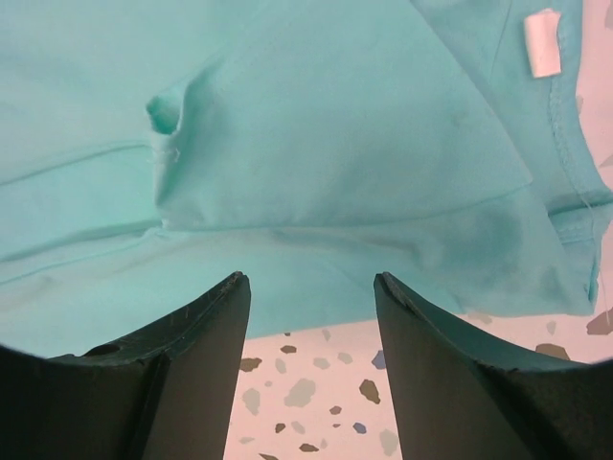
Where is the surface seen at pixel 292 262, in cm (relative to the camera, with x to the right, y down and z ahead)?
(-1.3, 1.6, 22.4)

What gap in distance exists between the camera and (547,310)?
0.208 meters

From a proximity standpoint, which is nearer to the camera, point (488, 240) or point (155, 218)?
point (488, 240)

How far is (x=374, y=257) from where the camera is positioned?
21.6cm

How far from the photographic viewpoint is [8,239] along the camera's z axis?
9.85 inches

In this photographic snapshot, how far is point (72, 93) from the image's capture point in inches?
8.51

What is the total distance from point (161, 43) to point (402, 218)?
0.527 feet

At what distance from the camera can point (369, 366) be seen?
0.237m

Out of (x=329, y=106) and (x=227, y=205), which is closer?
(x=329, y=106)

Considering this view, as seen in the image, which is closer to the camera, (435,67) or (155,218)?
(435,67)

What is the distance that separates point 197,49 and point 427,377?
194mm

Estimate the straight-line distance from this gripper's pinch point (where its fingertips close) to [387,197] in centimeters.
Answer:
7.9

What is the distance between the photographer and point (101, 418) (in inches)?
2.12

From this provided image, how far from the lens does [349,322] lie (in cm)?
23.0

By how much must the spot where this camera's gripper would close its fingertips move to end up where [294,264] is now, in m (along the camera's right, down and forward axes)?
(-0.010, -0.001, 0.075)

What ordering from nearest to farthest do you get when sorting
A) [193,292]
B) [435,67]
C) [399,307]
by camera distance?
[399,307], [435,67], [193,292]

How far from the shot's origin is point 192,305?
0.106 metres

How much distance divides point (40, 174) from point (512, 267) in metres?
0.286

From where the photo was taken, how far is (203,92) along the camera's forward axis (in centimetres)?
20.5

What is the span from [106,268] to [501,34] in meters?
0.262

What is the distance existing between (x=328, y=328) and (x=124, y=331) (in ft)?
0.463

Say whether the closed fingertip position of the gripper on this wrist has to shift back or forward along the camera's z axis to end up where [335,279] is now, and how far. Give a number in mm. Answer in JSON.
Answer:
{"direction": "forward", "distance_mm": 74}

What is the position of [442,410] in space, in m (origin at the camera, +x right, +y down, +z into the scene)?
(0.026, 0.035, 0.074)

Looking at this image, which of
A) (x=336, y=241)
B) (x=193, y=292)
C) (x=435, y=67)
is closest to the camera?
(x=435, y=67)

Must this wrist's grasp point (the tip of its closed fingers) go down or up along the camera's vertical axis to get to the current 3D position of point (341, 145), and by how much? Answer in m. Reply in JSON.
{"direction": "up", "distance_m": 0.066}

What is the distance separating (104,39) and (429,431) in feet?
0.787

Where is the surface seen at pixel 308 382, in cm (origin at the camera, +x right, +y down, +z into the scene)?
(-0.3, 9.7, 24.7)
